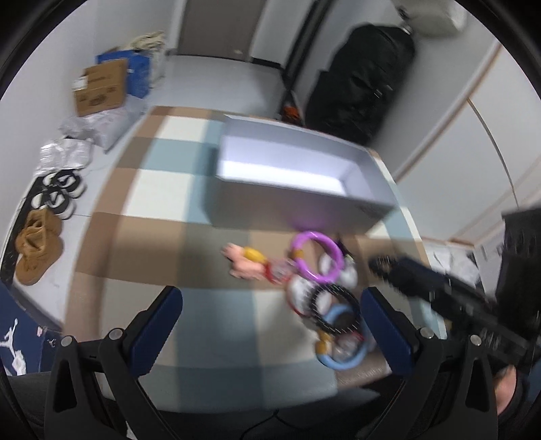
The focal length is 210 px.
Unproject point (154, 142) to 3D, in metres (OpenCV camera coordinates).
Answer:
(-0.149, -0.114, 0.222)

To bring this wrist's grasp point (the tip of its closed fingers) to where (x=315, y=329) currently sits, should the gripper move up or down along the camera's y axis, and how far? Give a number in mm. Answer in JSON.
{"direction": "down", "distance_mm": 51}

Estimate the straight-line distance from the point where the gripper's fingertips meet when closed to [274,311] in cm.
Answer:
4.6

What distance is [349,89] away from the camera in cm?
40.8

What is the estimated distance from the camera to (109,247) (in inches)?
5.65

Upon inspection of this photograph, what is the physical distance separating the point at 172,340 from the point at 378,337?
0.135 m

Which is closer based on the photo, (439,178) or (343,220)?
(343,220)

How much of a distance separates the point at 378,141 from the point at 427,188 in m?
0.214

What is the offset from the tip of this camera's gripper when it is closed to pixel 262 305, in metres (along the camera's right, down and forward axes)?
(-0.006, 0.027, 0.033)

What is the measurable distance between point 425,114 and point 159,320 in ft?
1.926

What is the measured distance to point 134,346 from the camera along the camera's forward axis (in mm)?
57

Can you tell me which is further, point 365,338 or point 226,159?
point 226,159

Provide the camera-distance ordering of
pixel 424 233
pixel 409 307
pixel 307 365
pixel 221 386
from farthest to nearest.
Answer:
pixel 424 233 > pixel 409 307 > pixel 307 365 > pixel 221 386

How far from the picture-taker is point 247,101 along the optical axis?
1.213m

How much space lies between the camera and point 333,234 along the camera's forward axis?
0.734 ft

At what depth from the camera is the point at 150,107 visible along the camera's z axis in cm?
91.4

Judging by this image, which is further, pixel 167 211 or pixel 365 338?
pixel 167 211

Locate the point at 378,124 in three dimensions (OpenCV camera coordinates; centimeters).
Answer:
(29.8, -29.3, 46.4)

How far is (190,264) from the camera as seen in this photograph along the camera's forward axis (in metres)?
0.164

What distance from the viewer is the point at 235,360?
5.25 inches

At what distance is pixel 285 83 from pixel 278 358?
6.912ft

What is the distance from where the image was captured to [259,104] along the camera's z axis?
48.46 inches

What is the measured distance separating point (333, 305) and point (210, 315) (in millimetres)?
111

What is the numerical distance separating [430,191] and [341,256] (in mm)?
567

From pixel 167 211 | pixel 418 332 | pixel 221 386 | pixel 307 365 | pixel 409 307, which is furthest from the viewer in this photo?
pixel 409 307

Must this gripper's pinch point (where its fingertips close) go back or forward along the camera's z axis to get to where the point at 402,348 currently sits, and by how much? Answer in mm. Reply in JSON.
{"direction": "back", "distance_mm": 73}

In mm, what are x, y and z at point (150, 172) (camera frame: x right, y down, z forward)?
(-133, -65, 197)
